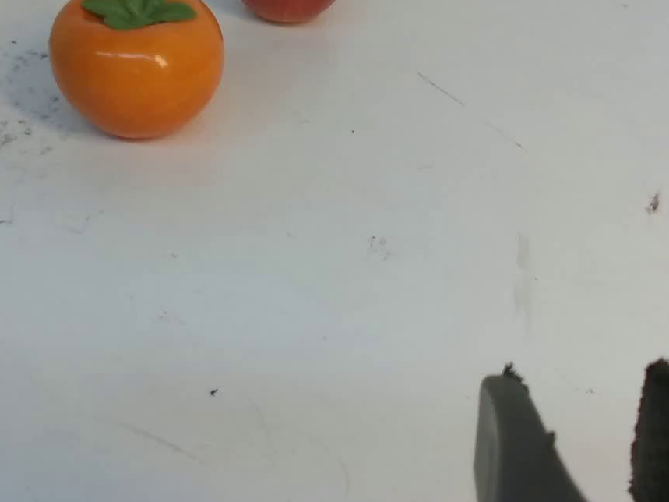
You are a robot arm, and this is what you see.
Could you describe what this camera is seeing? The view shows a scuffed white surface with a glossy orange persimmon with green leaves near the top left. Part of a round red object is cut off by the top edge. Dark gripper fingers reach in at the lower right.
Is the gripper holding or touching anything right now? Nothing that can be seen.
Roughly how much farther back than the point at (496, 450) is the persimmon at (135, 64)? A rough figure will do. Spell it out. Twenty-three centimetres
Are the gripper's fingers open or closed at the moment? The gripper looks open, with a gap between its fingers.
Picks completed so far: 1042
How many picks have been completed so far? So far, 1042 picks have been completed.
